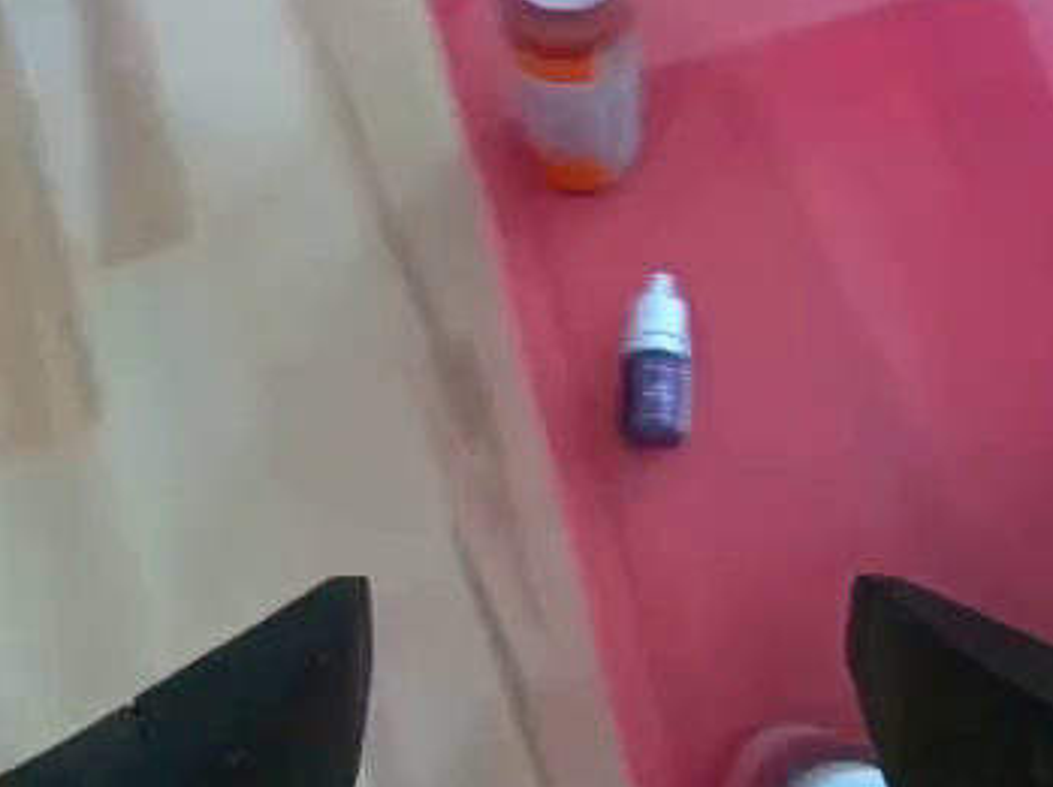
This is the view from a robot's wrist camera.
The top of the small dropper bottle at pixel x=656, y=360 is 20 millimetres above the table.
